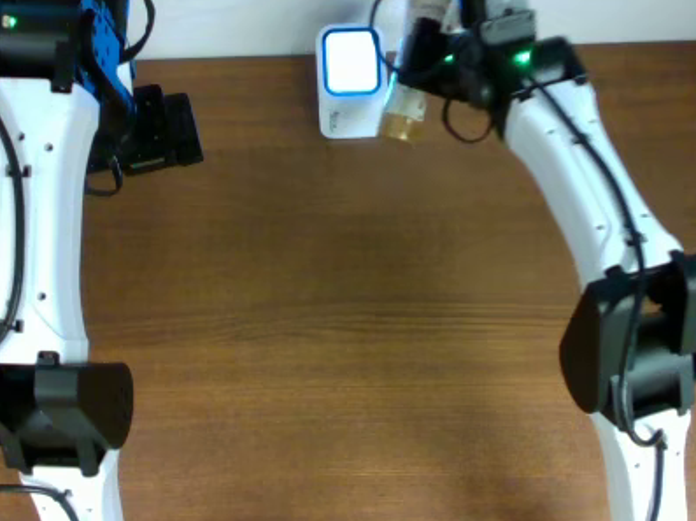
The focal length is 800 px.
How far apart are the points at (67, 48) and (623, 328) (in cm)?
40.8
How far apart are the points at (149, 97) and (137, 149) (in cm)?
4.8
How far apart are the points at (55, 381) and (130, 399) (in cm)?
11.2
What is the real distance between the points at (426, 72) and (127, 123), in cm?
32.4
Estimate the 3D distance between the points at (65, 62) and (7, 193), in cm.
8.9
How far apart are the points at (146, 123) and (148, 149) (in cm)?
2.4
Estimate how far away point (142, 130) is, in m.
0.68
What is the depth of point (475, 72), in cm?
67.0
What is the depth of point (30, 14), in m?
0.50
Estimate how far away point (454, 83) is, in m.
0.77
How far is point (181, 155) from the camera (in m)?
0.70
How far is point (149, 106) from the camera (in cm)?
68.5
